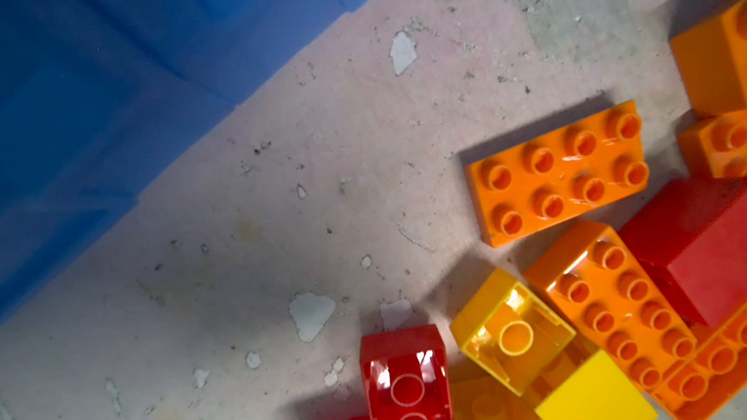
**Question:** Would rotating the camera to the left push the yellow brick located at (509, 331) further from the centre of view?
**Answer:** yes

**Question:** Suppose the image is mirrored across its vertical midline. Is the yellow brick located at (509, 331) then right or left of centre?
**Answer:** left

